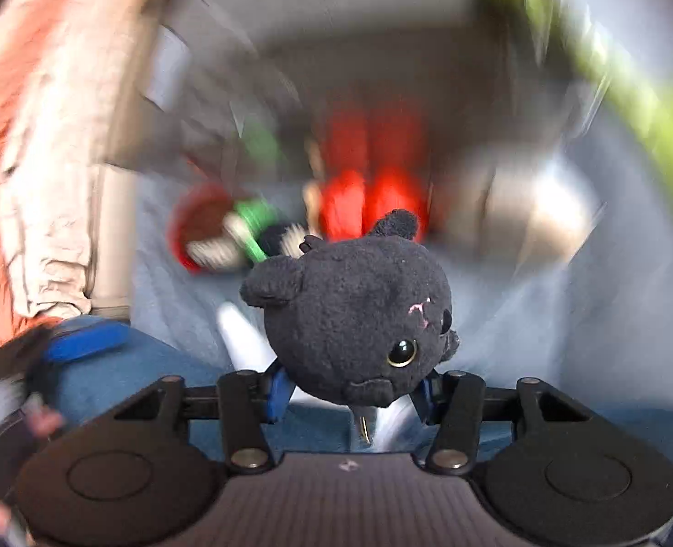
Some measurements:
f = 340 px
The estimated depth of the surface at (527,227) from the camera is 19.6 cm.
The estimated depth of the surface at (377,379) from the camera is 9.2 cm.
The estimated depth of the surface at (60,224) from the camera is 49.9 cm.
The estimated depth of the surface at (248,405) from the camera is 7.9 cm.
